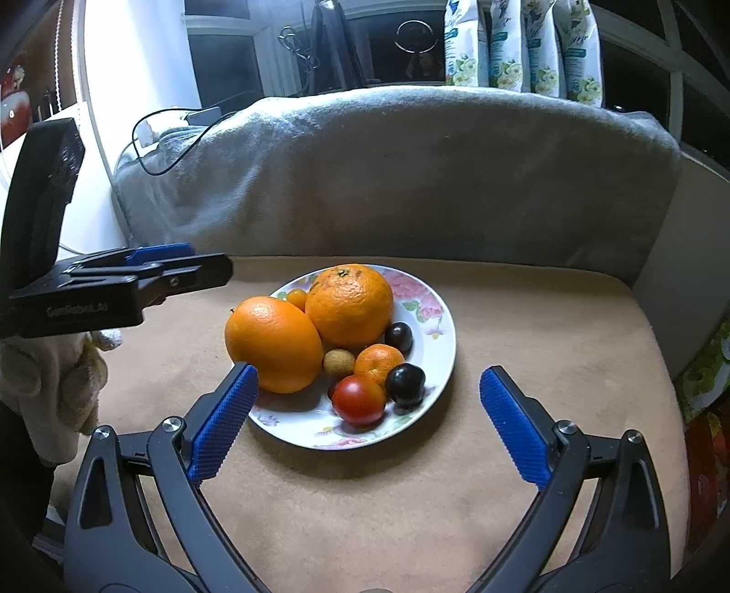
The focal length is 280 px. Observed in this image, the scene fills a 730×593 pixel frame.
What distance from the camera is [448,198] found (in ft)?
0.794

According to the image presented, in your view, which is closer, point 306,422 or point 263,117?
point 306,422

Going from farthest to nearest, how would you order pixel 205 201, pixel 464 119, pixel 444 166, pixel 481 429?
pixel 205 201 > pixel 444 166 > pixel 464 119 > pixel 481 429

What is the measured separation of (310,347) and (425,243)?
6.34 inches

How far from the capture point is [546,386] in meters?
0.176

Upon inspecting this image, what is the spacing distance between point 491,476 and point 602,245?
9.82 inches

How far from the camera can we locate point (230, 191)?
0.923ft

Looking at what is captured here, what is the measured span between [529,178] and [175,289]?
273 millimetres

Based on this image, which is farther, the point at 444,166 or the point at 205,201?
the point at 205,201

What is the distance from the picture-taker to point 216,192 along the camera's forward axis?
0.289 metres

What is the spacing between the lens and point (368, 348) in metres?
0.196

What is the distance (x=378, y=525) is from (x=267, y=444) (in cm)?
9.9

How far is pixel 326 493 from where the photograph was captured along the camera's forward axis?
0.477 ft

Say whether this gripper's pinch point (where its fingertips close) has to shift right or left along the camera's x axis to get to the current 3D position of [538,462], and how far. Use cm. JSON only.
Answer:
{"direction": "right", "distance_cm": 4.8}

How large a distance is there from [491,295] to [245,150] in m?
0.289

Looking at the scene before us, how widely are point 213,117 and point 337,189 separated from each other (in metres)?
0.297

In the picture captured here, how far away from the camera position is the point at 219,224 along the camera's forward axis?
301mm

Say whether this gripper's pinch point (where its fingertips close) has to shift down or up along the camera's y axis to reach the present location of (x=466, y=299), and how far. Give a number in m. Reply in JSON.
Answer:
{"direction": "up", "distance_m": 0.026}

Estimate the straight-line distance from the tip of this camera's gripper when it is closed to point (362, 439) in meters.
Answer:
0.056

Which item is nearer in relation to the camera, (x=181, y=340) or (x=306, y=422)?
(x=306, y=422)

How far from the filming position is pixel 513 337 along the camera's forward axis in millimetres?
214

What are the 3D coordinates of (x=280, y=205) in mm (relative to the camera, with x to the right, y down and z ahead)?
(-90, -86, 273)

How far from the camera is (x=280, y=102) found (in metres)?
0.233

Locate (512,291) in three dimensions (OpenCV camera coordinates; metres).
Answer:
(0.141, 0.003, 0.247)

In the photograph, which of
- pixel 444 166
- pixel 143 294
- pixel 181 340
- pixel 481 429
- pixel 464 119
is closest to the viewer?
pixel 143 294

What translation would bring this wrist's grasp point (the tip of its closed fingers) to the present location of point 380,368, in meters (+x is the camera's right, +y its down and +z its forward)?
(0.008, 0.017, 0.053)

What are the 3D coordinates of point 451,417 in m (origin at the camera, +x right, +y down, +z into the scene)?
(0.059, 0.091, 0.176)
